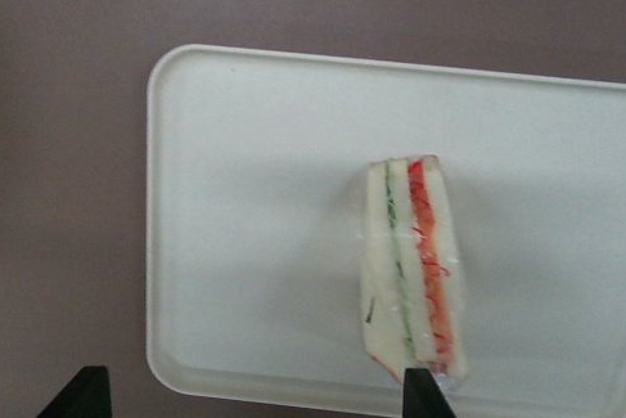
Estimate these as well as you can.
Which way should I jog the tool to line it up with the tray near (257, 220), left or right?
Left.
Where does the sandwich sit laterally compared with the fingertips? [cm]
Right: 8.0 centimeters.
Homework: given the wrist camera view, must the robot's hand move up or down to point directly at the tray?
Up.
how far do the fingers have to go forward to get to the sandwich
[cm]
13.6 centimeters.
